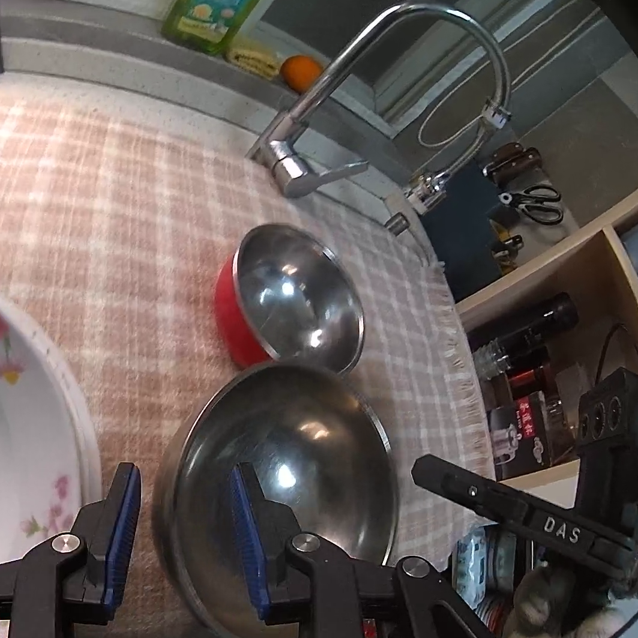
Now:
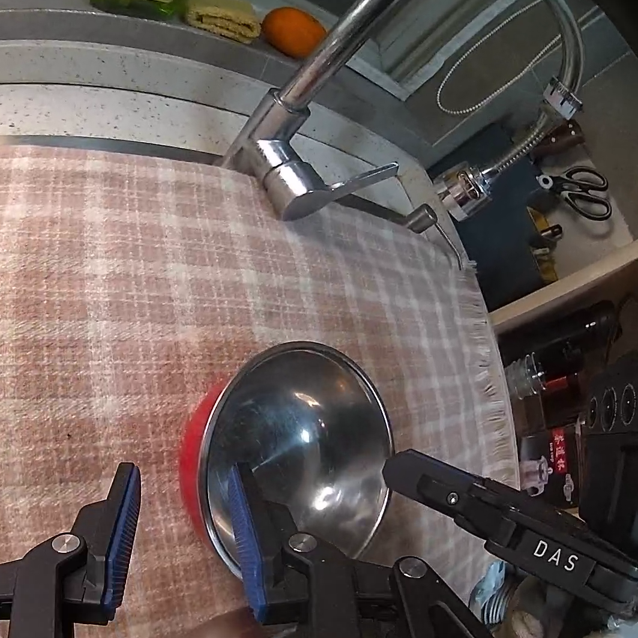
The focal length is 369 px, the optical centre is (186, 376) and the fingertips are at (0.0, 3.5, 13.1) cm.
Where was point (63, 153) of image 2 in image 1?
[141, 128]
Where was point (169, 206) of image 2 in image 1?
[209, 172]
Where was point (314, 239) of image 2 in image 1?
[307, 213]
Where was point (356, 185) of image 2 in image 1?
[338, 175]
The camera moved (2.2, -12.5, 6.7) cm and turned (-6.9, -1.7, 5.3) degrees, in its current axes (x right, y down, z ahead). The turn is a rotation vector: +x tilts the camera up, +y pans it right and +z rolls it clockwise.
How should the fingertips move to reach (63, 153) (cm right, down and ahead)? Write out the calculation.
Match in image 1: (141, 128)
Lens distortion: too large to triangulate
Estimated depth ≈ 20.4 cm
Right of the camera ≈ -8.2 cm
Down from the camera ≈ -15.0 cm
Offset = (right, down, depth) - fingertips = (-8.2, -15.0, 20.4) - (0.0, 3.5, 13.1) = (-8.2, -18.5, 7.3) cm
Would closing now pinch that exact spot? no
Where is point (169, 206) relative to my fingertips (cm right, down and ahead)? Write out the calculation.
Match in image 1: (209, 172)
Lens distortion: too large to triangulate
Estimated depth ≈ 22.4 cm
Right of the camera ≈ -1.1 cm
Down from the camera ≈ -11.2 cm
Offset = (right, down, depth) - fingertips = (-1.1, -11.2, 22.4) - (0.0, 3.5, 13.1) = (-1.1, -14.7, 9.3) cm
Would closing now pinch that exact spot? no
